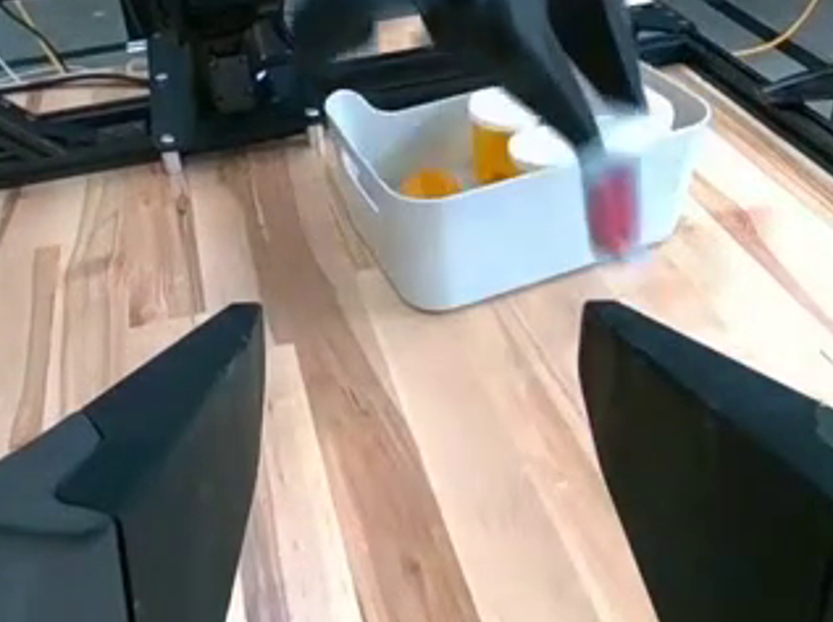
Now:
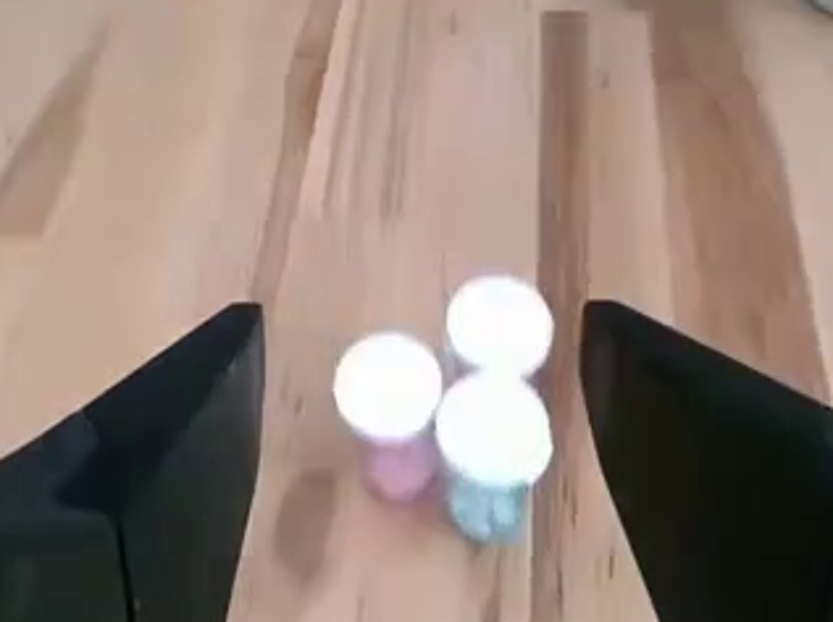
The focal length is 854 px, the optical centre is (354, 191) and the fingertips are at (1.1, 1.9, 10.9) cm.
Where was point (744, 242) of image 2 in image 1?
[393, 501]
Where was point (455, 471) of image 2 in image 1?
out of view
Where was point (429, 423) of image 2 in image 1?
out of view
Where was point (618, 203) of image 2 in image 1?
[294, 495]
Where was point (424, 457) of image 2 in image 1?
out of view
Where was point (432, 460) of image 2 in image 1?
out of view
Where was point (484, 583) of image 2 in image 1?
out of view
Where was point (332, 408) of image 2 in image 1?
out of view
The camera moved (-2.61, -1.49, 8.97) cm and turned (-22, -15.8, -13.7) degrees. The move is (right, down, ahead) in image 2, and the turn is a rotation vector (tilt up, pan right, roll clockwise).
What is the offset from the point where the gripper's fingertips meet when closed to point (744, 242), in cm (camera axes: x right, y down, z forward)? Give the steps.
Match in image 1: (393, 501)
Lens distortion: small
With the camera's turn undone = (393, 501) rotated by (22, 15.8, 13.7) degrees = (593, 196)
Shift in x = 593 - 744 = -151 px
Pixels from centre = 593 - 354 = 239 px
Depth = (focal length × move right - pixels from centre × move ahead) / shift = (854 × (-2.61) - 239 × 8.97) / (-151) = (-2228.94 - 2143.83) / (-151) = -4372.77 / (-151) = 29.0 cm
Right of the camera = (x - centre x) × depth / focal length = (744 - 354) × 29.0 / 854 = 13.2 cm
Down from the camera = (y - centre y) × depth / focal length = (242 - 191) × 29.0 / 854 = 1.7 cm
Offset = (right, down, depth) - fingertips = (13.2, 1.7, 29.0) - (1.1, 1.9, 10.9) = (12.1, -0.2, 18.1) cm
Between the fingers? no
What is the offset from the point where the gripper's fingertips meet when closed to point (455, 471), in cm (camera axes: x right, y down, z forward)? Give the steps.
Match in image 1: out of view, so can't triangulate
Depth by eye ≈ 20.0 cm
Right of the camera = (x - centre x) × depth / focal length = (455 - 354) × 20.0 / 854 = 2.4 cm
Down from the camera = (y - centre y) × depth / focal length = (471 - 191) × 20.0 / 854 = 6.6 cm
Offset = (right, down, depth) - fingertips = (2.4, 6.6, 20.0) - (1.1, 1.9, 10.9) = (1.3, 4.7, 9.1) cm
Between the fingers? no
